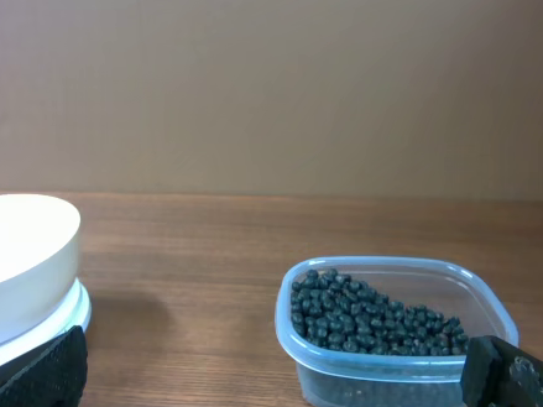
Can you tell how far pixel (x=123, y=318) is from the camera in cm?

38 cm.

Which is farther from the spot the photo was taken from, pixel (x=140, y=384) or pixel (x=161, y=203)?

Pixel (x=161, y=203).

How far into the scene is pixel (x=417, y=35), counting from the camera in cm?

53 cm.

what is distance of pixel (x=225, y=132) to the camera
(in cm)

60 cm.

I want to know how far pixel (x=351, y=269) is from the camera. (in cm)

34 cm.

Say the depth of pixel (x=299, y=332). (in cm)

27 cm.

